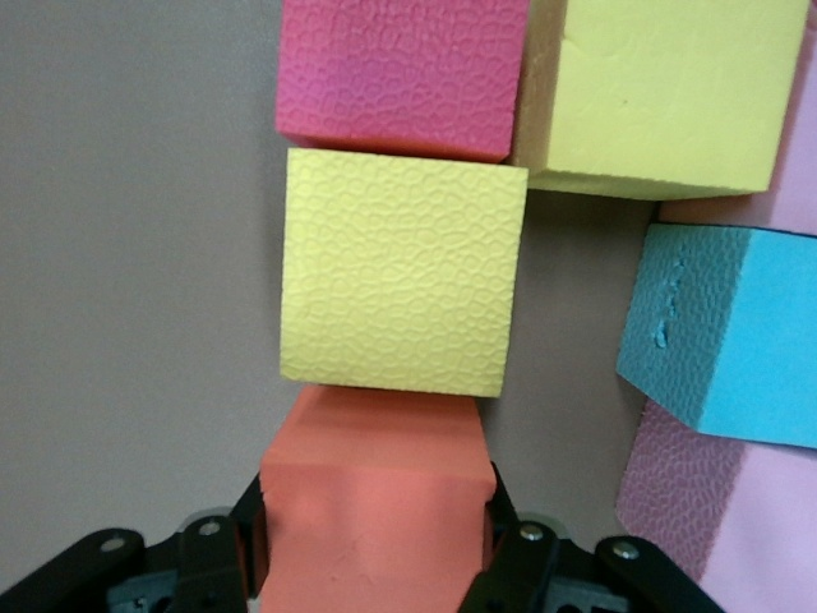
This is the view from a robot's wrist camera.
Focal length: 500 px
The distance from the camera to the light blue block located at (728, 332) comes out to 135 millimetres.
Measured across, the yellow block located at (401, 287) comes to 59 millimetres.
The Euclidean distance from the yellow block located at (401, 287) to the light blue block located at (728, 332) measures 91 millimetres.
